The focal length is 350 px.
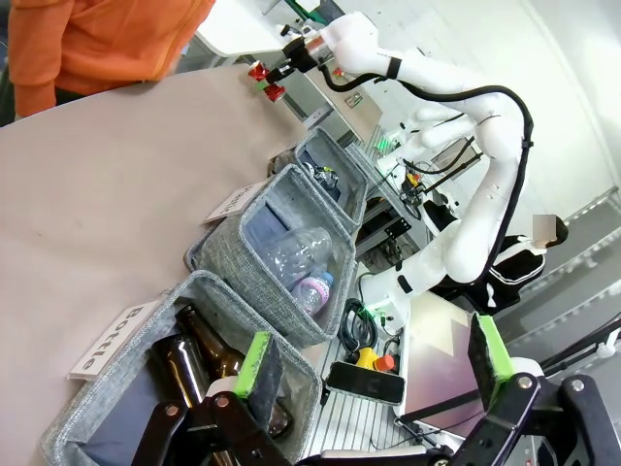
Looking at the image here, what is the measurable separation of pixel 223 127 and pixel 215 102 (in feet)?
0.27

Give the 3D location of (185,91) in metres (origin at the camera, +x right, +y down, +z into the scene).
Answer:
(-0.269, -0.316, 0.683)

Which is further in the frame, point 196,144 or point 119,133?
point 196,144

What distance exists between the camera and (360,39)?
722 mm

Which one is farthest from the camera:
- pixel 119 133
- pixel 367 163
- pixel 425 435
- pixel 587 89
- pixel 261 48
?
pixel 587 89

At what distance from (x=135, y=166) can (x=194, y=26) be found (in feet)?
0.95

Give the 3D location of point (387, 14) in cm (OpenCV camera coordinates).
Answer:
(64.4, -186.9, 247.5)

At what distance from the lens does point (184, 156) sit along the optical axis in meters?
0.58

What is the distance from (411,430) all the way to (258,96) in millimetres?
1036

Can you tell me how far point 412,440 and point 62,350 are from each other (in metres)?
0.90

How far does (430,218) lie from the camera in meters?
2.34

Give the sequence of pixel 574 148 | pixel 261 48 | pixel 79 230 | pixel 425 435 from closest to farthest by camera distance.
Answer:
pixel 79 230 < pixel 425 435 < pixel 261 48 < pixel 574 148

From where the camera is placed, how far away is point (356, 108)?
2070 millimetres

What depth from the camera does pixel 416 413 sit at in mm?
705

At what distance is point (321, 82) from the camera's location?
1.87 metres

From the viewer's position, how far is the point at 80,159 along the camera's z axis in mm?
411

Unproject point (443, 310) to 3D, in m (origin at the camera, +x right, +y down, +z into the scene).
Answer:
(0.503, 0.271, 1.245)

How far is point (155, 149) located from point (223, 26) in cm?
79.4

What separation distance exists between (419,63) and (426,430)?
941mm

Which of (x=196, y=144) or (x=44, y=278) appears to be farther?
(x=196, y=144)

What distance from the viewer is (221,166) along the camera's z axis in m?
0.65

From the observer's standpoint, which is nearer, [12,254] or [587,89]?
[12,254]

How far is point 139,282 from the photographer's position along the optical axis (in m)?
0.41
